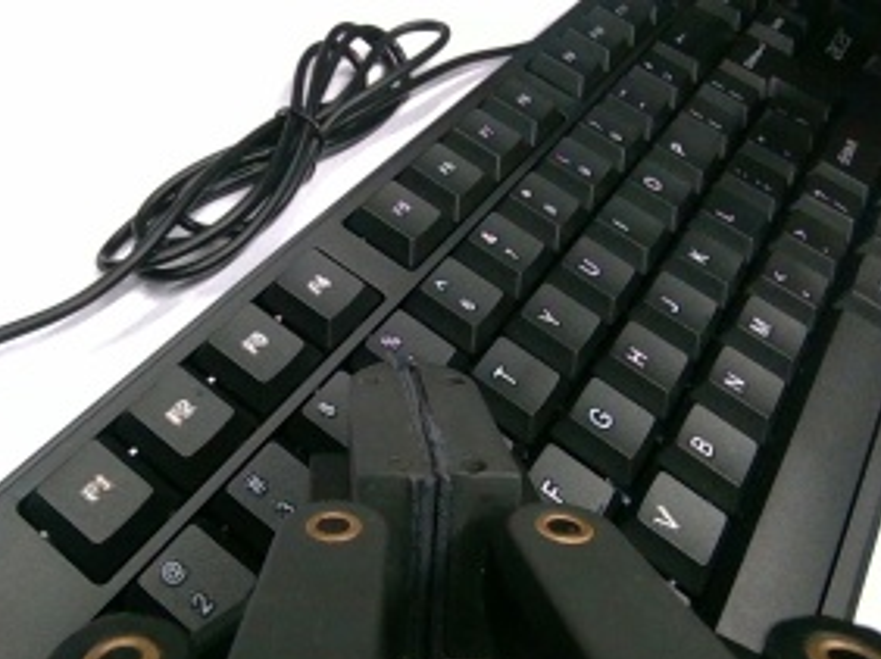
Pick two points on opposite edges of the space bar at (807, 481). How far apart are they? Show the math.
Physical span ≈ 1.5 cm
Edges: (780, 471), (850, 498)
Span in the image = √((850 - 780)² + (498 - 471)²) = 75 px
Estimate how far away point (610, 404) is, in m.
0.131
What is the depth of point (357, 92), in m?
0.196
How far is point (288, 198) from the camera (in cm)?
16.9
